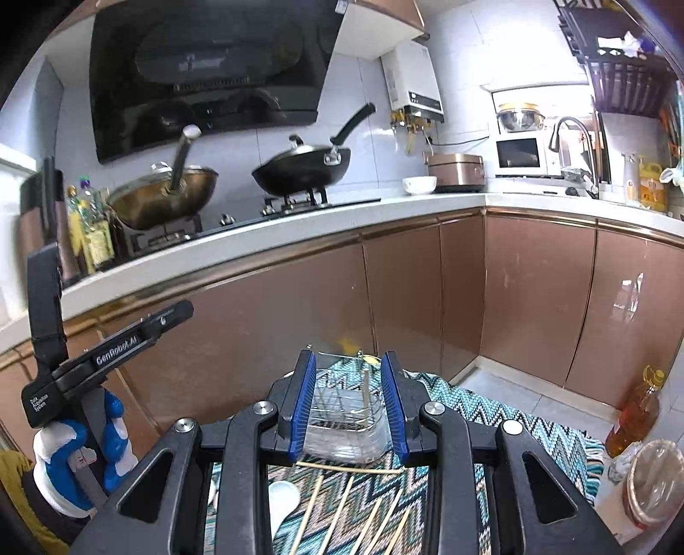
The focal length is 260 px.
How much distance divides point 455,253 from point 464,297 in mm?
188

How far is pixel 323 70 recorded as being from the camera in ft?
2.44

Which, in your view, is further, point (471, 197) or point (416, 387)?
point (471, 197)

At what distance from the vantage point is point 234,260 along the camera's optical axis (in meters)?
0.42

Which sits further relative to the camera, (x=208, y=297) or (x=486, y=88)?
(x=486, y=88)

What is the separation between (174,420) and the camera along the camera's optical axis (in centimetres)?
40.0

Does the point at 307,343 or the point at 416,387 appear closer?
the point at 416,387

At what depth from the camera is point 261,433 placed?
71 mm

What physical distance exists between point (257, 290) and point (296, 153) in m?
0.39

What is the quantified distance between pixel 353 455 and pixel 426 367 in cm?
57.3

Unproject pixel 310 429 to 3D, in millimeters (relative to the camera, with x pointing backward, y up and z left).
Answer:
(-324, -190, 52)

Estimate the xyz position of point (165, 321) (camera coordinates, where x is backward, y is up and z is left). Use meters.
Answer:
(-0.171, -0.024, 0.144)

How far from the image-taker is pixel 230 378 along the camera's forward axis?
460mm

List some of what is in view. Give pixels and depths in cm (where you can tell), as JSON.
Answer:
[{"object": "trash bin", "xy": [653, 482]}, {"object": "oil bottle", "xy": [634, 416]}, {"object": "white counter", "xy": [299, 238], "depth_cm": 48.0}, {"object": "wire rack", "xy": [344, 420]}, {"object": "white spoon", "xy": [282, 503], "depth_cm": 26.4}, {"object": "zigzag mat", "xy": [492, 420]}]

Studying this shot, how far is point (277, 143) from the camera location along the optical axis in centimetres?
93.2

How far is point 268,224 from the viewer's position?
0.44 meters

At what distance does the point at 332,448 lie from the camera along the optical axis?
1.087 feet

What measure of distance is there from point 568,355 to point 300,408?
1066 millimetres
